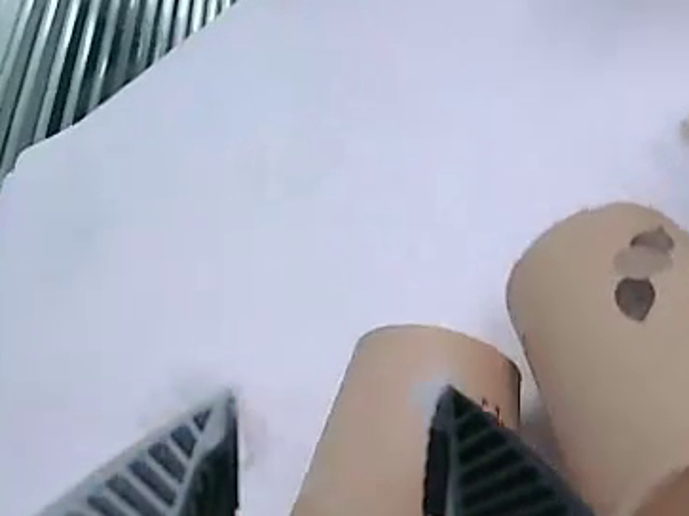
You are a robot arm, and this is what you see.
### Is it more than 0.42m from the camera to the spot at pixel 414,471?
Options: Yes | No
No

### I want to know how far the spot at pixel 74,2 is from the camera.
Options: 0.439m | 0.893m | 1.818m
0.893m

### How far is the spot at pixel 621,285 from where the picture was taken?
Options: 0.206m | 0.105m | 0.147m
0.206m

